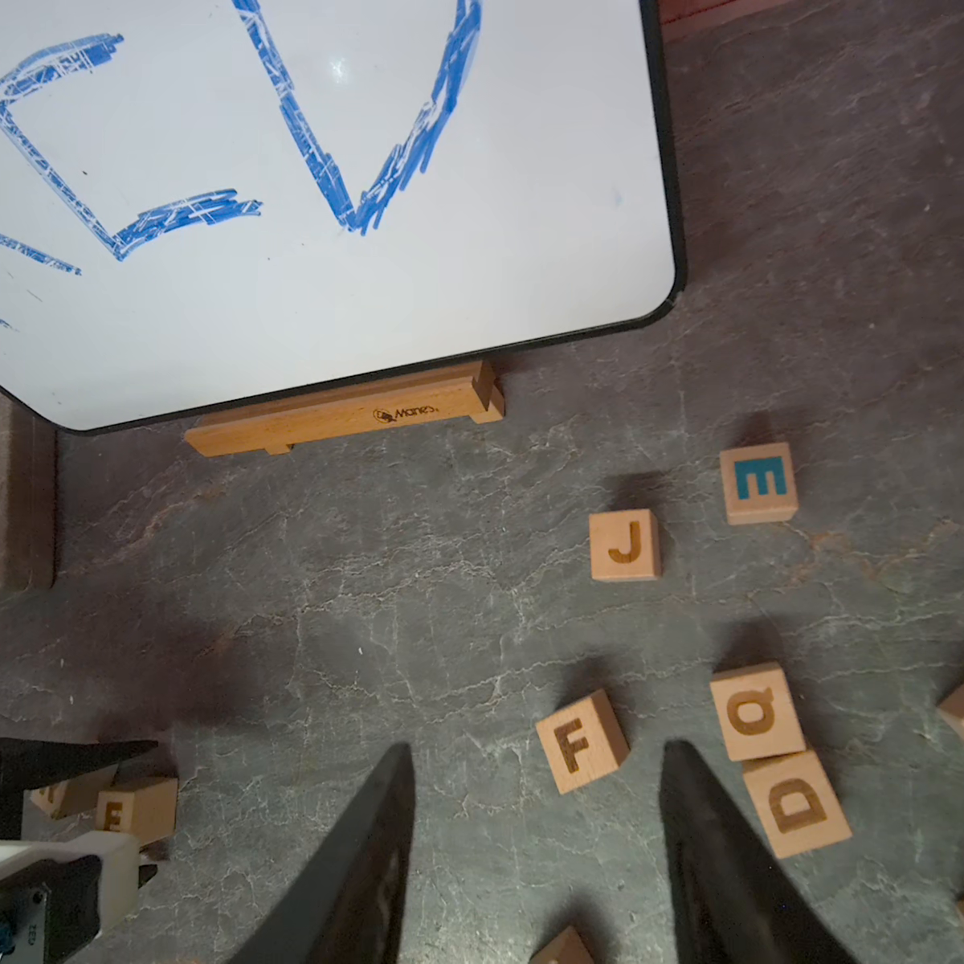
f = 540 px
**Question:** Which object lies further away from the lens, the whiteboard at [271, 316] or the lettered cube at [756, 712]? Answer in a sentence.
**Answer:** Of the whiteboard at [271, 316] and the lettered cube at [756, 712], the more distant from the viewpoint is the whiteboard.

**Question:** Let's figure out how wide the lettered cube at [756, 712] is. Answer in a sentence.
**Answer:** A grasp on the lettered cube at [756, 712] requires a jaw opening of about 0.030 metres.

